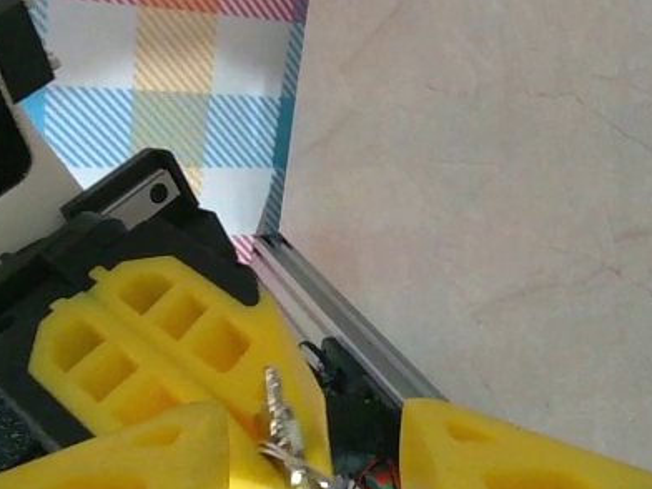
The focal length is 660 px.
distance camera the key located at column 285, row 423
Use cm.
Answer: Roughly 12.3 centimeters from the viewpoint.
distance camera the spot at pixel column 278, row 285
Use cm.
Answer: Roughly 75.5 centimeters from the viewpoint.
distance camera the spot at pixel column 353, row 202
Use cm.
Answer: Roughly 59.9 centimeters from the viewpoint.
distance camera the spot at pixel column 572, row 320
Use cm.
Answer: Roughly 38.3 centimeters from the viewpoint.
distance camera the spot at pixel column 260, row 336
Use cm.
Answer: Roughly 13.5 centimeters from the viewpoint.
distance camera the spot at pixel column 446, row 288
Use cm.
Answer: Roughly 48.5 centimeters from the viewpoint.
